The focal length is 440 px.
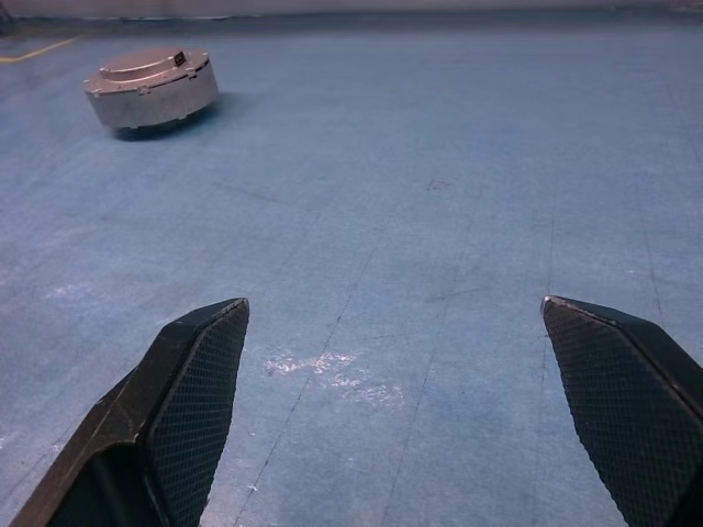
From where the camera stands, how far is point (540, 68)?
0.374 metres

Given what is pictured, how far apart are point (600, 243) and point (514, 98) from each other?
0.179 meters

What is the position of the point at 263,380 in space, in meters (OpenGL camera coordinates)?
(-0.032, -0.043, -0.162)

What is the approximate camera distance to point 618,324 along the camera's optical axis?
0.253 ft

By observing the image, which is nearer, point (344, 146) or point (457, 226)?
point (457, 226)

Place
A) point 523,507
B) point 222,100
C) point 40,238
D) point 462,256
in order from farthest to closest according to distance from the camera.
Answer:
point 222,100, point 40,238, point 462,256, point 523,507

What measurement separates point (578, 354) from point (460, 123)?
0.252m

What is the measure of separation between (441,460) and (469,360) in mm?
39

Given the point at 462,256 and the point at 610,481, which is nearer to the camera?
the point at 610,481

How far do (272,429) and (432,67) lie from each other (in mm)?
367

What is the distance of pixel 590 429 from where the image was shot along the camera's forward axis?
8.3 cm

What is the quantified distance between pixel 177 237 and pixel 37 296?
2.84 inches

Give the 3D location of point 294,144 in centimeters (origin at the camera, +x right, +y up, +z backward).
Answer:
(-3.8, 8.7, -31.3)

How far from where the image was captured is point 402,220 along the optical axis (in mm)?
227

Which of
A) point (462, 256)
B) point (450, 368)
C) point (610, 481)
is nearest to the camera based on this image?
point (610, 481)

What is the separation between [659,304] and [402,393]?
10.9cm

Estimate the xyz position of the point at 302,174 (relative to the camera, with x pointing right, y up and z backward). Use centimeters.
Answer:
(-2.8, 5.7, -27.6)

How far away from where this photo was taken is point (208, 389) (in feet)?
0.254

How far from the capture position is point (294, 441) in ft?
0.468

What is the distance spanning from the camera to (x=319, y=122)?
33.8 centimetres

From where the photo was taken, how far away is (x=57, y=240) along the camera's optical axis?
25.0cm

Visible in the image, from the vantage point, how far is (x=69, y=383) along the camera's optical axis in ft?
0.560

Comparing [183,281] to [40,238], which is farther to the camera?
[40,238]
